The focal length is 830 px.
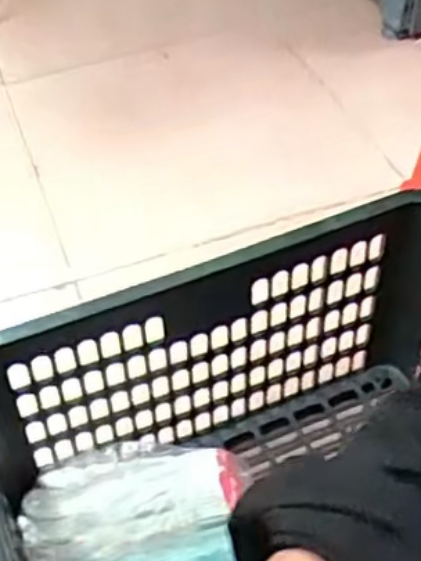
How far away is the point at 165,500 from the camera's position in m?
0.793

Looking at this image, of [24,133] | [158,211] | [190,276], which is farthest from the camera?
[158,211]

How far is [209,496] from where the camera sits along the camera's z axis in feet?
2.582

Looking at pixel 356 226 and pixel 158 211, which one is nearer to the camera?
pixel 356 226

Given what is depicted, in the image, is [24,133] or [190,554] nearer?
[190,554]

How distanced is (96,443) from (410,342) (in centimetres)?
36.7

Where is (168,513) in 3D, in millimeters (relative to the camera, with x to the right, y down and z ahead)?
(-41, 218, 786)

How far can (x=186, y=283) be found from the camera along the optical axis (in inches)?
28.95

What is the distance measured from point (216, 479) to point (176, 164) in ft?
3.255

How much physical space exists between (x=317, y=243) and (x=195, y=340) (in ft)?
0.479

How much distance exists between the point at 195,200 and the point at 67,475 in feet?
3.350

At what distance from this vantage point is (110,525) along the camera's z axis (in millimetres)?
790

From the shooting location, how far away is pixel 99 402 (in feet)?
2.617

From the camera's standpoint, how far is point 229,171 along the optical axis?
5.657ft

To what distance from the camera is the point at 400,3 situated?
4.474ft

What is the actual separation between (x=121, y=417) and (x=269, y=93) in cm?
96.8

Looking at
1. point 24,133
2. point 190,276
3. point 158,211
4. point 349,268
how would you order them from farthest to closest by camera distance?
point 158,211 > point 24,133 > point 349,268 > point 190,276

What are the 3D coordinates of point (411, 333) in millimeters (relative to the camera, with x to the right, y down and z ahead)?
(221, 57, 940)

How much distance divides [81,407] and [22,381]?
0.078 meters

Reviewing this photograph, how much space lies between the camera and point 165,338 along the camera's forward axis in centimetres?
76.9

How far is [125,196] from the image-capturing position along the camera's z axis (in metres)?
1.721

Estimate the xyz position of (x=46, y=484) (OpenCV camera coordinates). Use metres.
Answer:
(-0.165, 0.204, 0.825)
